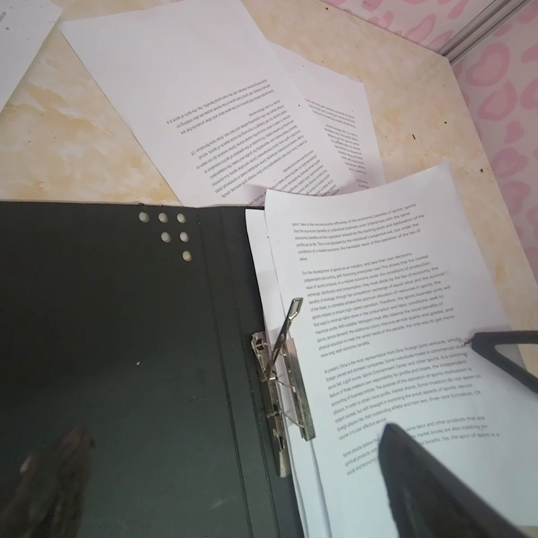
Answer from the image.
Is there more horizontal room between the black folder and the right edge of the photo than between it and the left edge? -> yes
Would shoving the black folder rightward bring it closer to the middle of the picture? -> yes
